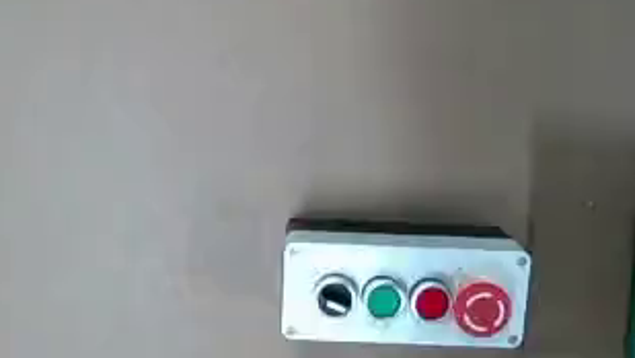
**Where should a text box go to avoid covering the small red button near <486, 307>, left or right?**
left

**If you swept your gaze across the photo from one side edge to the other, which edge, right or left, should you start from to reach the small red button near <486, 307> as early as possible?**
right

